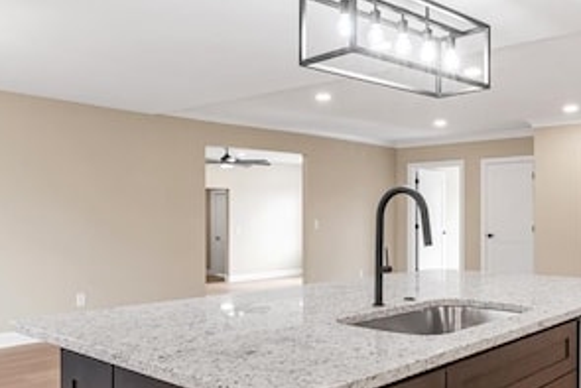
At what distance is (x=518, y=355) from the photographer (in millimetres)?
1752

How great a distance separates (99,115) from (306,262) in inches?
136

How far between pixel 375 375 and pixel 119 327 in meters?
0.85

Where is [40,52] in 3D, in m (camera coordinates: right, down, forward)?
(-1.70, -0.95, 4.48)

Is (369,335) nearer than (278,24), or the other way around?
(369,335)

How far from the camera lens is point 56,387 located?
4348mm

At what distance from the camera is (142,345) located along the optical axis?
5.01ft

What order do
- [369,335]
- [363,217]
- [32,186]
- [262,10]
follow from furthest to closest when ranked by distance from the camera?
[363,217] > [32,186] > [262,10] > [369,335]

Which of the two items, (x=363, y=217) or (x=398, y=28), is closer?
(x=398, y=28)

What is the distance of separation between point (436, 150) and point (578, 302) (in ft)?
23.8

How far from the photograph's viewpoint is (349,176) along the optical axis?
30.0ft

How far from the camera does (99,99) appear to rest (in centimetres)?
615

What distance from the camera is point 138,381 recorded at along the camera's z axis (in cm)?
145

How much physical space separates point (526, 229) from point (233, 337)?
743 centimetres

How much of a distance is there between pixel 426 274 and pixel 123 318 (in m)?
1.81

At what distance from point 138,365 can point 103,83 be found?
4462 millimetres

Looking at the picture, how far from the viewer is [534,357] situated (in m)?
1.83

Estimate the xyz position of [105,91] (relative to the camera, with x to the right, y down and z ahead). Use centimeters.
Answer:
(-164, -90, 579)

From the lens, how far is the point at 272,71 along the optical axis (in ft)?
16.3

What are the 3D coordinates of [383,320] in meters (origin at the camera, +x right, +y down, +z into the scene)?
(0.33, 0.45, 2.16)

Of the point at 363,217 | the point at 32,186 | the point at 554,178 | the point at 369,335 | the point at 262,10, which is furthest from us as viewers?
the point at 363,217

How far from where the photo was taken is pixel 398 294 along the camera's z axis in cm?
251

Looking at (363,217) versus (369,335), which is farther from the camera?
(363,217)
